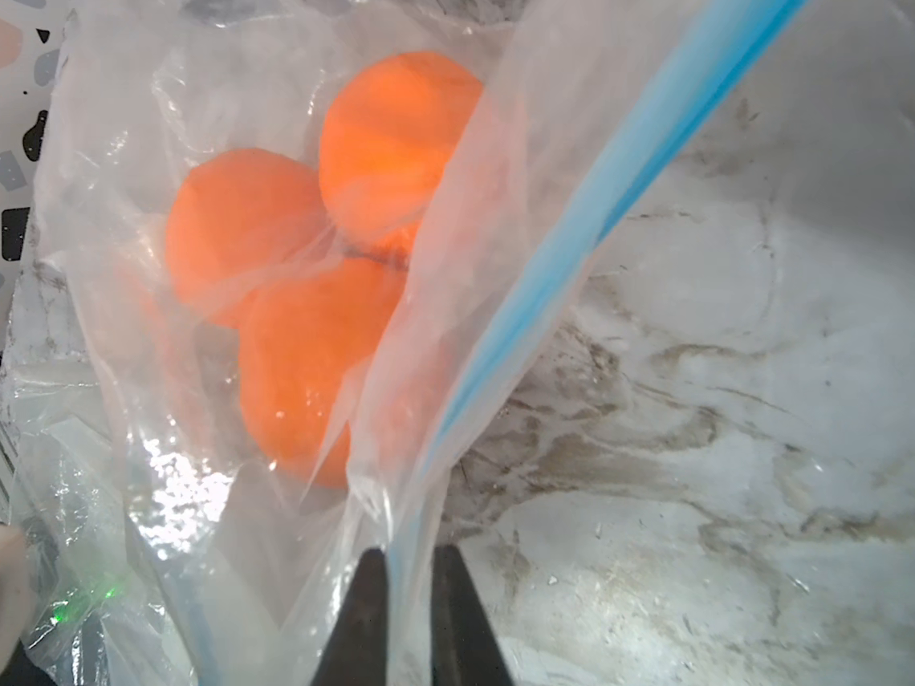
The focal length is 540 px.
how long the orange seen at x=397, y=115 is, in centimeters? Digits only.
6.3

